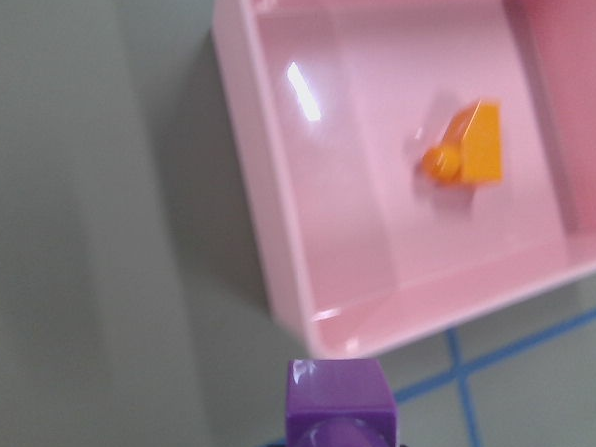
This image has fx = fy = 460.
which is deeper the surface at (375,175) or the surface at (221,6) -> the surface at (375,175)
which is deeper the surface at (517,72) or the surface at (151,287) -> the surface at (517,72)
which is deeper the surface at (47,194) or the surface at (409,296) -> the surface at (409,296)
How far does the camera sit from the surface at (352,52)? -> roughly 36.6 centimeters
For the log: distance between the surface at (151,287) and the surface at (517,72)? -> roughly 36.6 centimeters
dist the surface at (409,296) to the surface at (375,175)? -> roughly 9.7 centimeters
